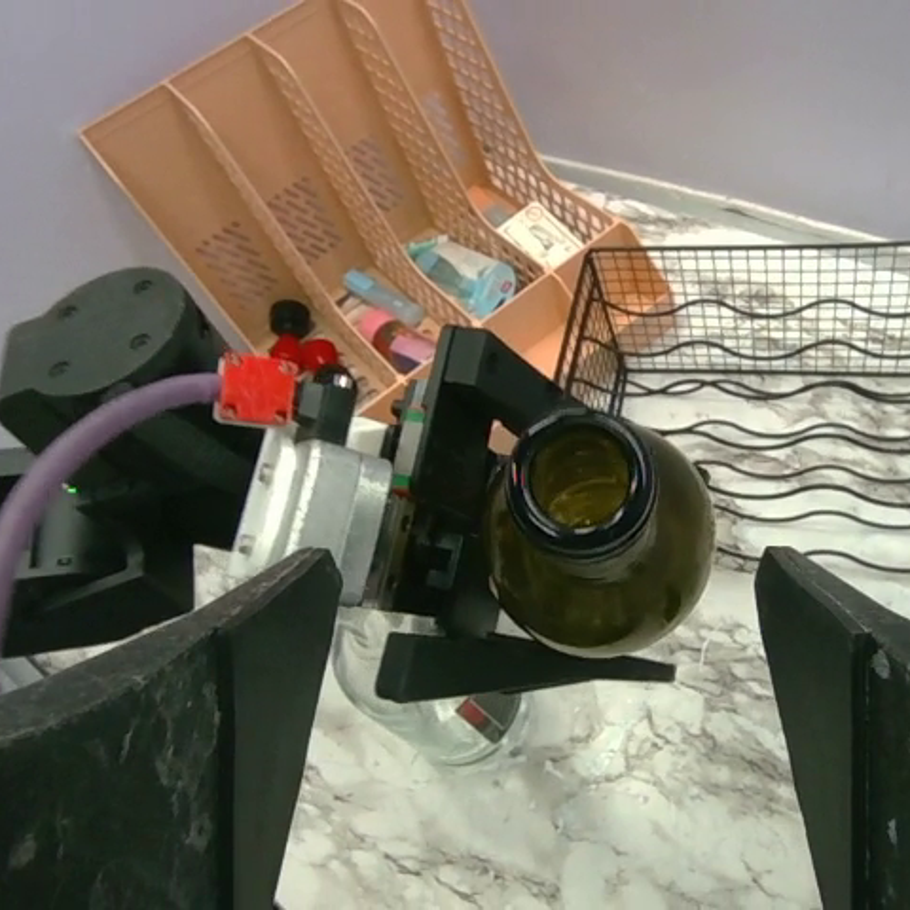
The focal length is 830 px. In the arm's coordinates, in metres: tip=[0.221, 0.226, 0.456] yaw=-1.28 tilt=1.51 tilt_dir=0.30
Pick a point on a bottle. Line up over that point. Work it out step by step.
Bottle: at (600, 510)
Where the gripper would land: below the picture
Error right in the picture ~ 0.001 m
Error up in the picture ~ 0.039 m
Picture right, in the arm's axes = (cos(yaw), sin(yaw)) = (cos(-1.28), sin(-1.28)) = (0.287, -0.958)
Picture up, in the arm's axes = (-sin(yaw), cos(yaw)) = (0.958, 0.287)
Move = error right * picture right + error up * picture up = 0.001 * (0.287, -0.958) + 0.039 * (0.958, 0.287) = (0.038, 0.010) m
New position = tip + move = (0.221, 0.226) + (0.038, 0.010) = (0.259, 0.236) m
Distance to move = sqrt(0.038**2 + 0.010**2) = 0.039 m
Lined up already (within 0.02 m)? 0.039 >= 0.02, so no
